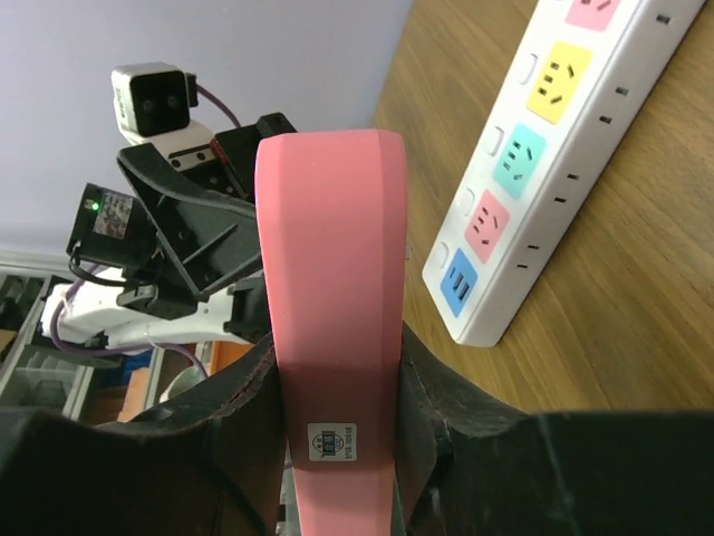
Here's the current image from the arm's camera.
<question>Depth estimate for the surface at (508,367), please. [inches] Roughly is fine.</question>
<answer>11 inches.</answer>
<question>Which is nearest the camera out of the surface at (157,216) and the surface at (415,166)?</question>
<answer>The surface at (157,216).</answer>
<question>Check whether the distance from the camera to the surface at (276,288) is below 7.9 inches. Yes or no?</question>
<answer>Yes.</answer>
